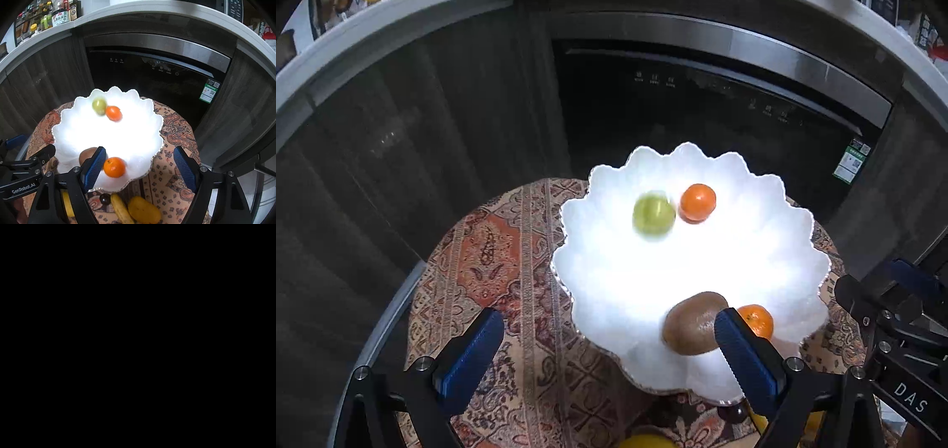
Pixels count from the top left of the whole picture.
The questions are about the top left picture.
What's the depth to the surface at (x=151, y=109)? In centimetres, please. 27.2 cm
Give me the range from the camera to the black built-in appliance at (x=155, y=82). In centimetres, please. 38.0 cm
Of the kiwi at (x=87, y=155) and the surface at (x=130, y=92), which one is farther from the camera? the surface at (x=130, y=92)
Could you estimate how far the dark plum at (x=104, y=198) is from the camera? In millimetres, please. 166 mm
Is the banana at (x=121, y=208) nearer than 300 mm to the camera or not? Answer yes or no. yes
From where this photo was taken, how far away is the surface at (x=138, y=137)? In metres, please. 0.274 m
